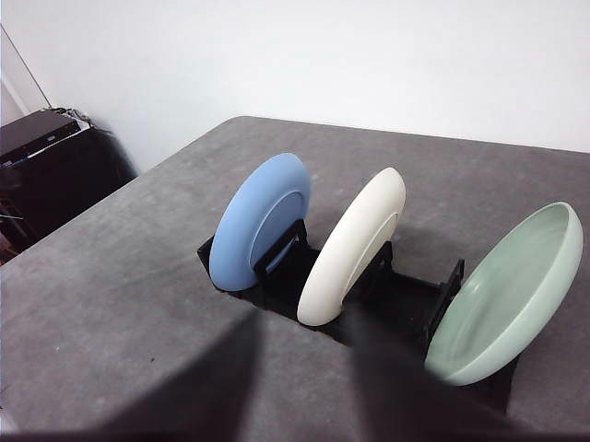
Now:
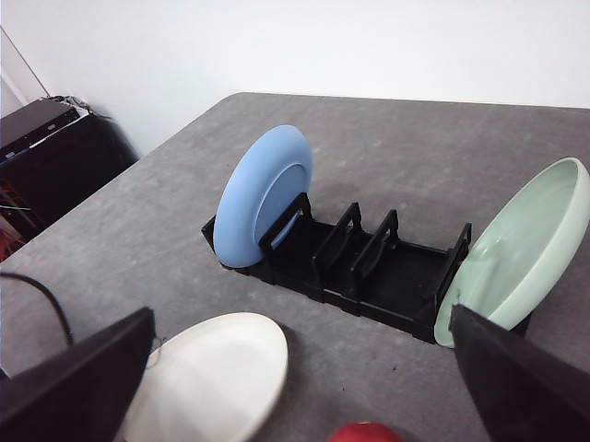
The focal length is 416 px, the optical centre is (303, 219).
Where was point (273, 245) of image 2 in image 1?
[267, 270]
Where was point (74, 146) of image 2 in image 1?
[72, 159]
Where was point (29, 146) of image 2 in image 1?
[28, 156]
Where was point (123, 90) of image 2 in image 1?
[125, 107]
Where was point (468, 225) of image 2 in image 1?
[461, 261]
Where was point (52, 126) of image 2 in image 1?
[51, 137]
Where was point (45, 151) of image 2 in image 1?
[44, 162]
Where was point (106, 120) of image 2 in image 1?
[106, 134]
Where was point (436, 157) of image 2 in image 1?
[431, 191]
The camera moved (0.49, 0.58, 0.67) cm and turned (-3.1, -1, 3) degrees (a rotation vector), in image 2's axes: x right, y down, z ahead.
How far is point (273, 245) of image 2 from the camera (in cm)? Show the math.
Same point in image 1: (267, 270)
Lens distortion: small
With the camera's turn undone = (267, 270) rotated by (3.1, 1, -3) degrees = (277, 249)
Disparity in x = 277 - 273 = 4 px, too small to triangulate
Depth ~ 55.6 cm
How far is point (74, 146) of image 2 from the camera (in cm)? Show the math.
Same point in image 1: (72, 159)
Lens distortion: small
With the camera's turn undone = (72, 159) rotated by (3.1, 1, -3) degrees = (76, 149)
Disparity in y = 149 - 146 = 3 px, too small to triangulate
Depth ~ 167.9 cm
